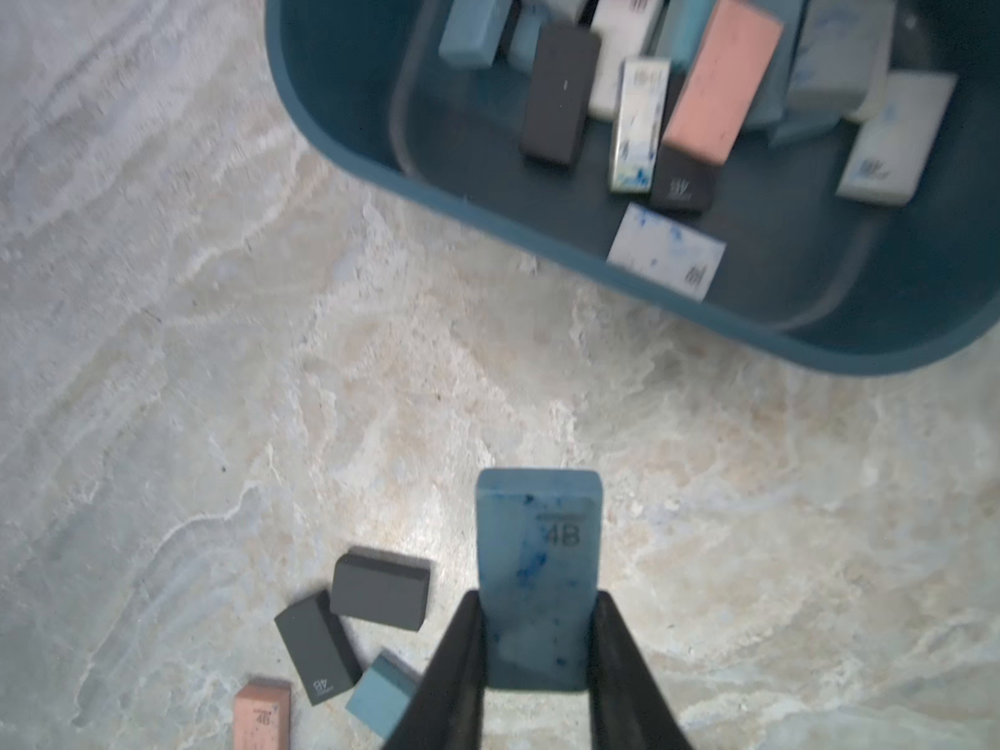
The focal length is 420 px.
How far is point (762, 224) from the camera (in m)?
0.182
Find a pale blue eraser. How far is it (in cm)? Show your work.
Position in the image: (537, 506)
Endpoints: (535, 690), (539, 469)
Apparent size = sqrt((539 - 535)^2 + (690 - 469)^2) = 221 px
Real size ≈ 4.4 cm
Distance from the camera = focal length * real size / apparent size = 420 * 4.4 / 221 = 8.4 cm
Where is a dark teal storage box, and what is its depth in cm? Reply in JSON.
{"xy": [857, 290], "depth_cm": 17.1}
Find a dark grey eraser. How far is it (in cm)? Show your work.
Position in the image: (378, 589)
Endpoints: (333, 582), (427, 600)
Apparent size = sqrt((427 - 333)^2 + (600 - 582)^2) = 96 px
Real size ≈ 4.6 cm
Distance from the camera = focal length * real size / apparent size = 420 * 4.6 / 96 = 20.1 cm
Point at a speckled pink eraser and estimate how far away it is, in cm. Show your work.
Position in the image: (740, 37)
Endpoints: (692, 67), (755, 93)
Apparent size = sqrt((755 - 692)^2 + (93 - 67)^2) = 68 px
Real size ≈ 2.5 cm
Distance from the camera = focal length * real size / apparent size = 420 * 2.5 / 68 = 15.4 cm
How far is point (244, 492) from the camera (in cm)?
21.3
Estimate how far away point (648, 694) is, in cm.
6.5
